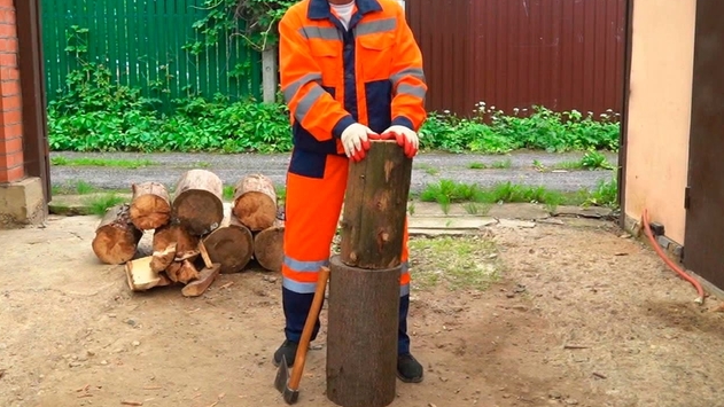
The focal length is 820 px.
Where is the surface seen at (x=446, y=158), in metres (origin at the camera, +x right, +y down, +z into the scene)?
(1.12, -0.60, 10.85)

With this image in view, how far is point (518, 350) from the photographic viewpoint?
4.08m

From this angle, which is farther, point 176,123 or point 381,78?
point 176,123

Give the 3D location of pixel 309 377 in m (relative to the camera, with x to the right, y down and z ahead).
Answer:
(-0.24, 0.78, 3.69)

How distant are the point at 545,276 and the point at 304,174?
7.57 feet

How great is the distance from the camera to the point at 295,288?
363 centimetres

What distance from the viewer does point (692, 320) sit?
4.40m

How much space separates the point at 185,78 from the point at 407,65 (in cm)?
963

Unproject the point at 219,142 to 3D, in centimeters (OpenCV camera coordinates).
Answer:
(-203, -87, 1156)

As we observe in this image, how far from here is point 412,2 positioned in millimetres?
12325

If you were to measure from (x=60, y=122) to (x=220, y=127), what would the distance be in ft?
7.86

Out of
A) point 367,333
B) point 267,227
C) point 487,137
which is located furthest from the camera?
point 487,137

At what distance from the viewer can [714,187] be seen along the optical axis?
15.5 feet

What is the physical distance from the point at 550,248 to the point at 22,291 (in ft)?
11.5

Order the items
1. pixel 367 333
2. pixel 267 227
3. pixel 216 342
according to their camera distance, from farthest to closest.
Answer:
pixel 267 227, pixel 216 342, pixel 367 333

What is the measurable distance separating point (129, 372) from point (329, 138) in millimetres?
1465

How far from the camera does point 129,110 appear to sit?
40.3ft

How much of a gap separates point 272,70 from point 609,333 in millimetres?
8916

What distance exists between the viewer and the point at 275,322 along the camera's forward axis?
4.44m

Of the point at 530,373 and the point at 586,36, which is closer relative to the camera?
the point at 530,373

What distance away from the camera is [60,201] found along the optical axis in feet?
23.1

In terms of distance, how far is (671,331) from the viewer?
4252mm
